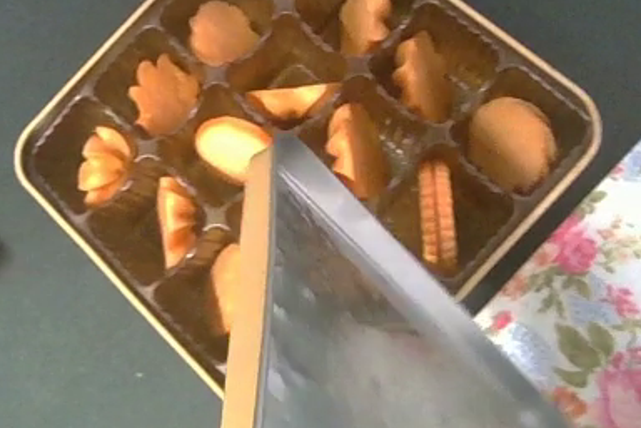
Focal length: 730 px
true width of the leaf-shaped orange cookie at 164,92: 0.030 m
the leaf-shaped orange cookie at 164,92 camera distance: 0.332 m
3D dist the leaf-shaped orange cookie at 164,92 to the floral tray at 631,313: 0.222 m
